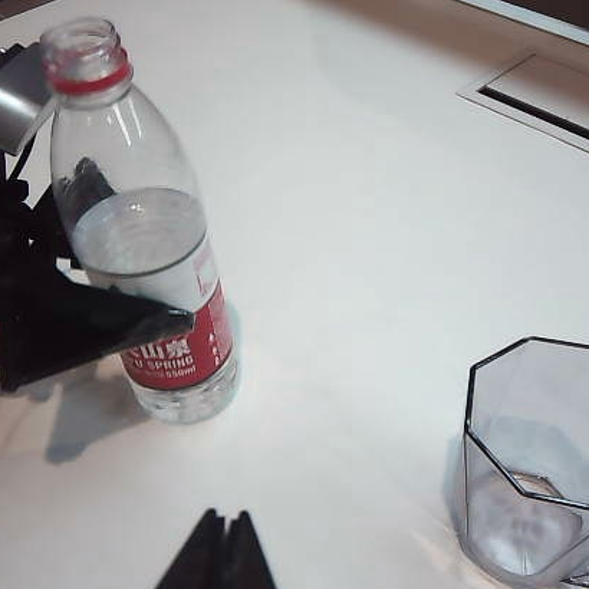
Relative to my fingertips, how far to the side is the mug located at (588, 492), in inches? right by 5.8 in
Relative to my fingertips, how far to the side is the bottle located at (125, 183), in inches? left by 2.3 in
How far does the arm still need to advance before the fingertips are even with the bottle located at (125, 183), in inches? around 6.8 in
how far do the fingers have to go forward to get to the mug located at (588, 492)
Measure in inches. around 6.2 in
